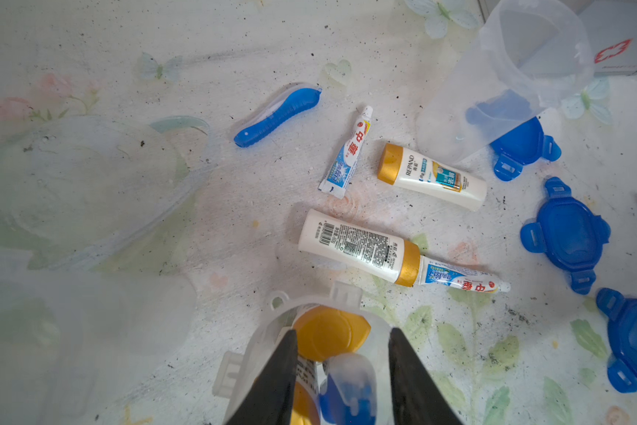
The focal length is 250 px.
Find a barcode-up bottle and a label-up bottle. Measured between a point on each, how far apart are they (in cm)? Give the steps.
Barcode-up bottle: at (356, 245), depth: about 22.9 cm
Label-up bottle: at (432, 177), depth: about 25.9 cm
Gap in the image plane: about 10.1 cm
Depth gap = 25.9 - 22.9 = 3.0 cm
Distance = sqrt(gap in the image plane^2 + depth gap^2) = sqrt(10.1^2 + 3.0^2) = 10.5 cm
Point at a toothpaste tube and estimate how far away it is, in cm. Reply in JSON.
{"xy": [463, 280], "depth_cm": 24.8}
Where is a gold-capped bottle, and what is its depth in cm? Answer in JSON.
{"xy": [326, 335], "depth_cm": 12.6}
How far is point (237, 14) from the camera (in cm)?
29.2
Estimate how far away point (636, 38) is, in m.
0.301
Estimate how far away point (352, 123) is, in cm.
28.5
